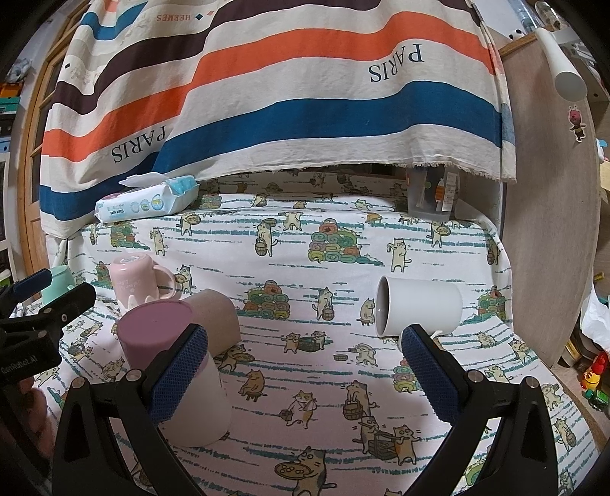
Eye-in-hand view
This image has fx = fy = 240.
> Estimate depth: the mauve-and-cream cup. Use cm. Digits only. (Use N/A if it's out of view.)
12.8
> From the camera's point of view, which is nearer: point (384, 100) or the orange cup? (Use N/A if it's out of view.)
N/A
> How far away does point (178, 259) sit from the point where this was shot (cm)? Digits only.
35.3
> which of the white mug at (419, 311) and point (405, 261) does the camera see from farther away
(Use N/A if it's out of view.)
point (405, 261)
